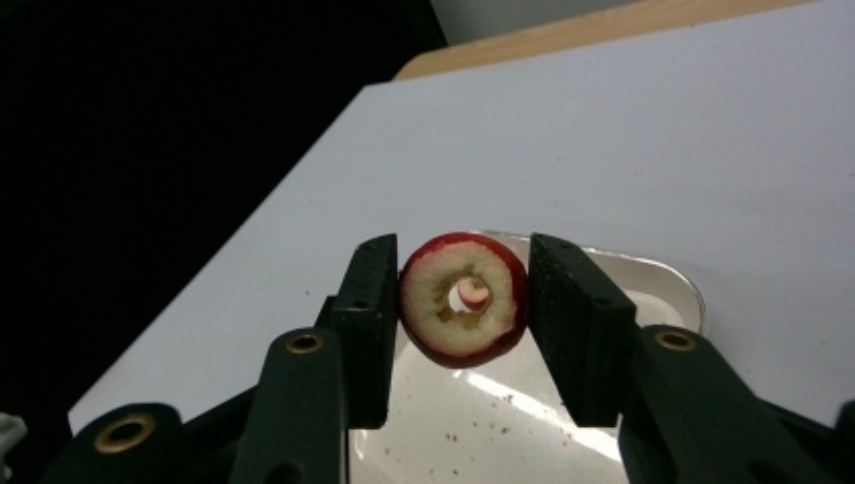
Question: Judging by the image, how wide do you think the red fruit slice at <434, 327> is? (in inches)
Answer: 0.9 in

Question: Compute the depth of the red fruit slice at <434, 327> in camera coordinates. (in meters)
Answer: 0.082 m

